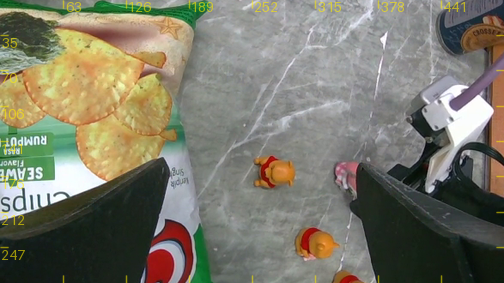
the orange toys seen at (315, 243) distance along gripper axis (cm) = 4
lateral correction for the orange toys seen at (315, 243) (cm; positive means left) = -5
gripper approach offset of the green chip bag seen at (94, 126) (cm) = 5
